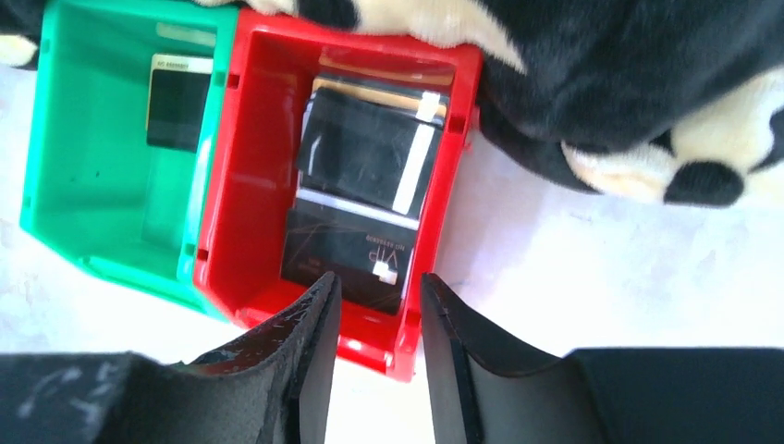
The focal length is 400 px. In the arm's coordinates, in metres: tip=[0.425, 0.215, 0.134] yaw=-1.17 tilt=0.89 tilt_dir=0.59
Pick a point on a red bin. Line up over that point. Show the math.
Red bin: at (249, 185)
Where the gripper would land: (423, 256)
Error right in the image ≈ -0.089 m
Error up in the image ≈ 0.042 m
Image right, in the arm's axes = (cos(yaw), sin(yaw)) = (cos(-1.17), sin(-1.17)) = (0.390, -0.921)
Image up, in the arm's axes = (-sin(yaw), cos(yaw)) = (0.921, 0.390)
Move = error right × image right + error up × image up = -0.089 × (0.390, -0.921) + 0.042 × (0.921, 0.390) = (0.004, 0.098) m
Goal = tip + move = (0.425, 0.215) + (0.004, 0.098) = (0.429, 0.313) m
Distance to move = √(0.004² + 0.098²) = 0.098 m
Already lined up (within 0.02 m)? 0.098 ≥ 0.02, so no
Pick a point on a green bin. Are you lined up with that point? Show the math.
Green bin: at (84, 157)
Where the gripper would land: (423, 256)
Error right in the image ≈ -0.208 m
Error up in the image ≈ 0.061 m
Image right, in the arm's axes = (cos(yaw), sin(yaw)) = (cos(-1.17), sin(-1.17)) = (0.390, -0.921)
Image up, in the arm's axes = (-sin(yaw), cos(yaw)) = (0.921, 0.390)
Move = error right × image right + error up × image up = -0.208 × (0.390, -0.921) + 0.061 × (0.921, 0.390) = (-0.025, 0.215) m
Goal = tip + move = (0.425, 0.215) + (-0.025, 0.215) = (0.400, 0.430) m
Distance to move = √((-0.025)² + 0.215²) = 0.216 m
Lined up (within 0.02 m)? 0.216 ≥ 0.02, so no
